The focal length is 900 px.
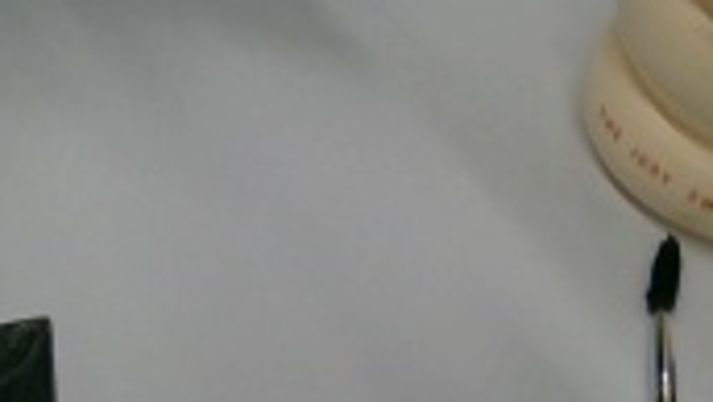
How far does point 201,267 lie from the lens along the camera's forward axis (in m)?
0.247

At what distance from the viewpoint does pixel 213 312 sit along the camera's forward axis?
0.237 metres

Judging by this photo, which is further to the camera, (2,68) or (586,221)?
(2,68)

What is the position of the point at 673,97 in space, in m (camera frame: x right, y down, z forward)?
(0.082, -0.026, 0.245)

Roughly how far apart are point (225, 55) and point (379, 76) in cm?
5.1

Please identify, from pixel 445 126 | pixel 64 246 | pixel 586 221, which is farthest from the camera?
pixel 445 126

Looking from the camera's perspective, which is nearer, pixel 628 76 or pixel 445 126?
pixel 628 76

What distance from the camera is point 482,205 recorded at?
0.270 m

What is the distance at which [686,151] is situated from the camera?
0.250 metres

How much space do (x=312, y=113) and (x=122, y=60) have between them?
6.7 centimetres

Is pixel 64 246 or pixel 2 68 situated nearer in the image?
pixel 64 246

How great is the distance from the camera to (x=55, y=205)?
0.256 metres

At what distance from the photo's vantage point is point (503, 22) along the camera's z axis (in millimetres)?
326

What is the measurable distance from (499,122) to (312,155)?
6.1cm

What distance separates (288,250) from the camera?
0.829ft

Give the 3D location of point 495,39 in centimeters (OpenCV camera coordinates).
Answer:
(4.7, -5.4, 32.0)

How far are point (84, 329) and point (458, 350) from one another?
0.098 m

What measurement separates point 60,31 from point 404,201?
0.133 meters

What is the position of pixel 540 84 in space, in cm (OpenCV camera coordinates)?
(6.0, -3.7, 30.6)

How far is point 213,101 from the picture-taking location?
11.38 inches

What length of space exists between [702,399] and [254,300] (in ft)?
0.391

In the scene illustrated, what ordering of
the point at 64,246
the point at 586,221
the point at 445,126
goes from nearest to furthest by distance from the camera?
the point at 64,246 → the point at 586,221 → the point at 445,126

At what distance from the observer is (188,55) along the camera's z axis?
30.2 centimetres
